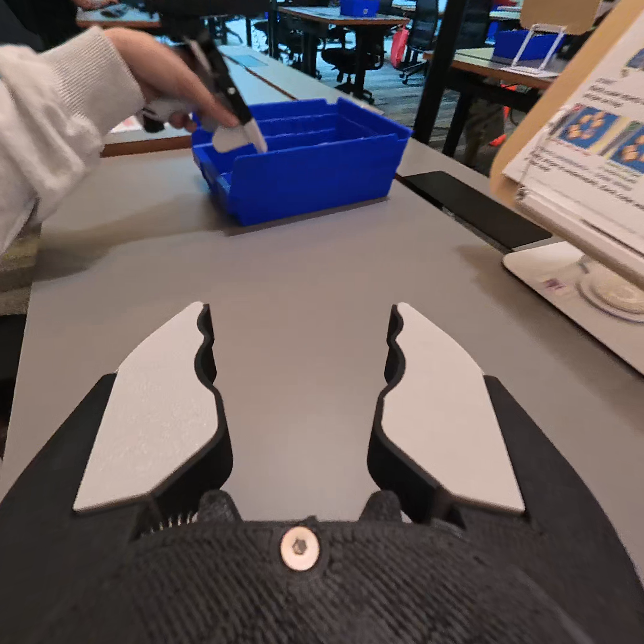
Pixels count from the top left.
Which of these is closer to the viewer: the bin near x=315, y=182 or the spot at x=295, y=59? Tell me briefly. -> Pretty sure it's the bin near x=315, y=182.
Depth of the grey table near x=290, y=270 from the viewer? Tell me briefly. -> The grey table near x=290, y=270 sits about 16.1 inches away.
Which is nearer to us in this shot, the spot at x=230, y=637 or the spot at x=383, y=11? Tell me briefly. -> Should be the spot at x=230, y=637.
